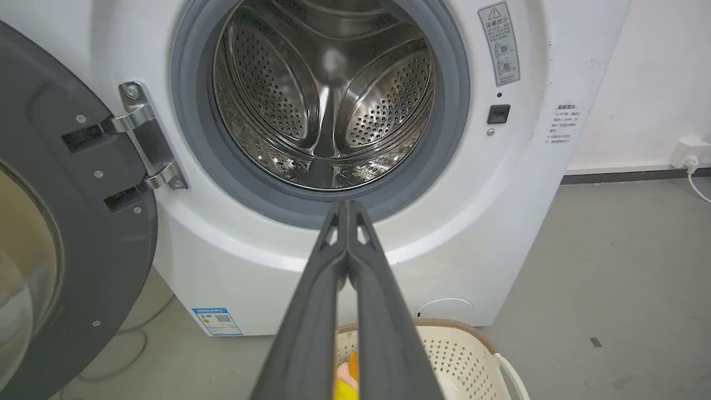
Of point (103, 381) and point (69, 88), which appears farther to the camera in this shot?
point (103, 381)

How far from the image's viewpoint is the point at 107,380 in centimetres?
55.8

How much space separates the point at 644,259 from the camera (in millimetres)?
695

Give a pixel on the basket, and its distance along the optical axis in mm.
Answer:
(461,350), 468 mm

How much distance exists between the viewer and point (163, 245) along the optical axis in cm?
41.7

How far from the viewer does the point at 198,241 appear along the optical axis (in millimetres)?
410

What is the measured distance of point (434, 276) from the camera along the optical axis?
461mm

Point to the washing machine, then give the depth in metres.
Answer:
(234, 244), 0.431 metres

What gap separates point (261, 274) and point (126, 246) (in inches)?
7.66

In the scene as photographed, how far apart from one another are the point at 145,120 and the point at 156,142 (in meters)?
0.03

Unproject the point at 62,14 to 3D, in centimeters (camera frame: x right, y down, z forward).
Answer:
(-27.6, -17.1, 23.6)

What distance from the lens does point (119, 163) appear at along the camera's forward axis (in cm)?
28.7

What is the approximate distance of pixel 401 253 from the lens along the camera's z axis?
44.1 centimetres

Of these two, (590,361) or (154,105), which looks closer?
(154,105)

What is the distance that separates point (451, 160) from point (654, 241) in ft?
2.81

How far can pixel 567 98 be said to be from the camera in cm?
28.4

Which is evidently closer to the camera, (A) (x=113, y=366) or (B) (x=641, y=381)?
(B) (x=641, y=381)

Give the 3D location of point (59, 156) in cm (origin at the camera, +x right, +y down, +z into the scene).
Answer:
(-28.5, -3.6, 25.0)

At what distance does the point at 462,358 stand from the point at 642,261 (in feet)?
2.10

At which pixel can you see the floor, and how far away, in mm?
(611, 278), 664 mm
